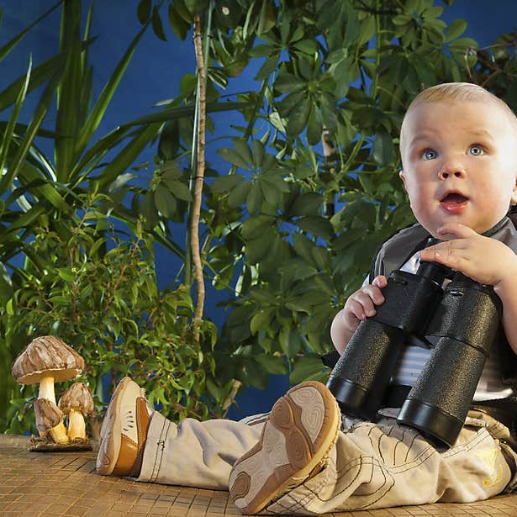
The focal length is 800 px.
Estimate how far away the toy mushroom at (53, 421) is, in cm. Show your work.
Edge pixels: (45, 398), (54, 444)
True size ~ 6.8 cm
Size in pixels = sqrt((54 - 45)**2 + (444 - 398)**2) = 47 px
Depth = focal length * true size / size in pixels = 800 * 6.8 / 47 = 115.7 cm
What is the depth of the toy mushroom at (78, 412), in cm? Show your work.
Edge pixels: (72, 384), (87, 441)
True size ~ 8.7 cm
Size in pixels = sqrt((87 - 72)**2 + (441 - 384)**2) = 59 px
Depth = focal length * true size / size in pixels = 800 * 8.7 / 59 = 118.0 cm
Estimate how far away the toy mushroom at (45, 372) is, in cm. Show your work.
Edge pixels: (53, 335), (53, 443)
True size ~ 15.4 cm
Size in pixels = 443 - 335 = 108 px
Depth = focal length * true size / size in pixels = 800 * 15.4 / 108 = 114.1 cm
